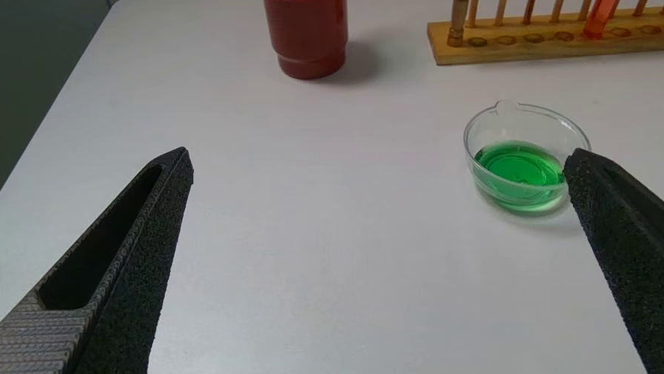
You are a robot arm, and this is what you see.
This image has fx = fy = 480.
[request] Distance from the point at (380, 89) to the point at (54, 189)? Report lengths in inches. Use a full sentence.
[reply] distance from the point at (54, 189) to the point at (380, 89) is roughly 12 inches
[request] Report the depth value at the point at (296, 367). Report lengths in inches. Use a full sentence.
[reply] From the lens, the point at (296, 367) is about 11 inches away.
[request] Estimate the distance between the camera and the point at (380, 89). Report lengths in inches. Tell me briefly.
[reply] The depth of the point at (380, 89) is 18 inches.
[request] What is the distance between the point at (48, 123) and the point at (332, 89), measured point to point? Report lengths in inches. Use a full sentence.
[reply] The 3D distance between the point at (48, 123) and the point at (332, 89) comes to 11 inches.
[request] Camera-wise, the point at (406, 366) or the point at (556, 102), which is closer? Use a full sentence.
[reply] Between the point at (406, 366) and the point at (556, 102), the lens is nearest to the point at (406, 366).
